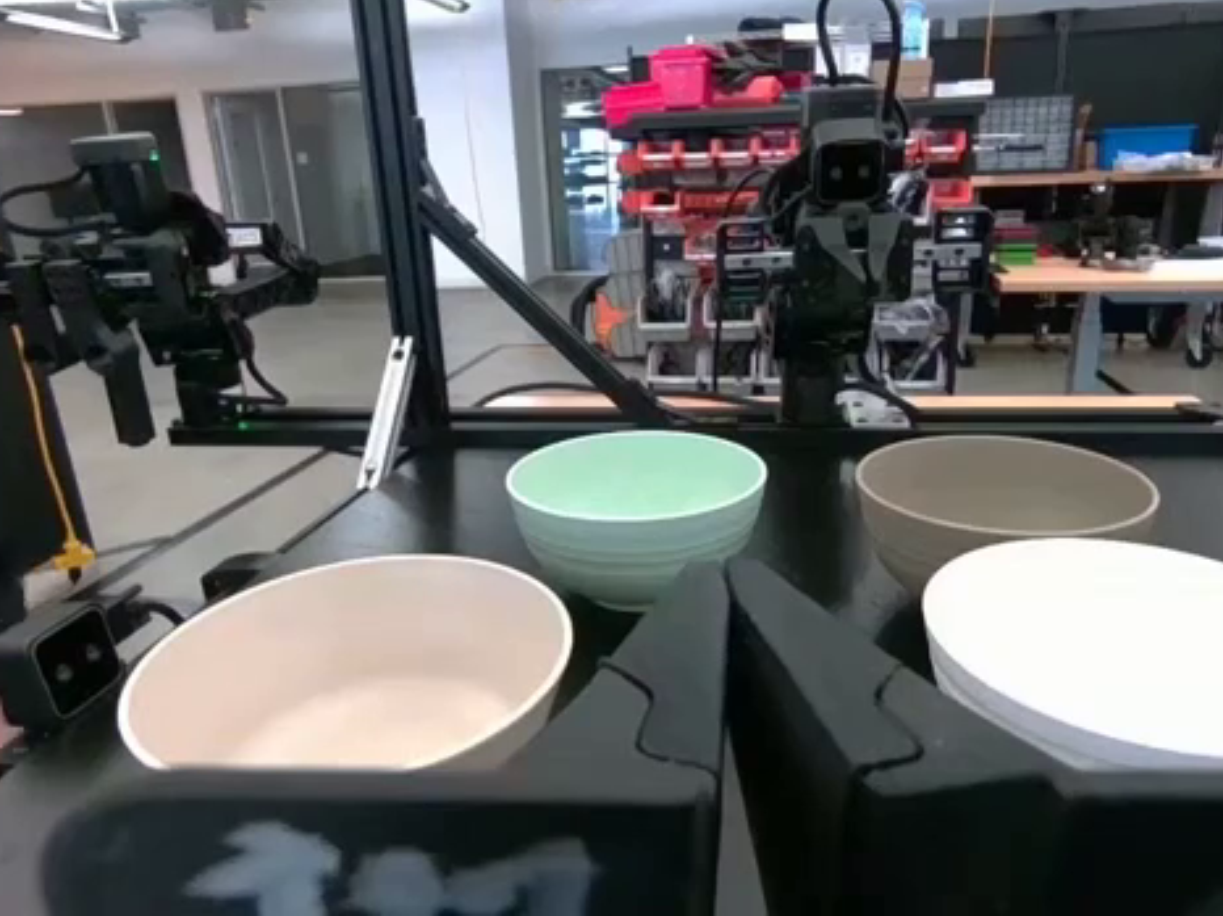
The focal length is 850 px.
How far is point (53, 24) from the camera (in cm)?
458.8
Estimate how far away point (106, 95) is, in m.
4.788
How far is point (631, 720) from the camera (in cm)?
6.4
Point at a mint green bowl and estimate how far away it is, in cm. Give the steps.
Pixel: (623, 539)
Endpoints: (518, 519), (754, 519)
Span in pixels = 754 − 518 = 236 px
True span ≈ 12.9 cm
Depth = focal length × true span ÷ span in pixels = 850 × 12.9 ÷ 236 = 46.5 cm
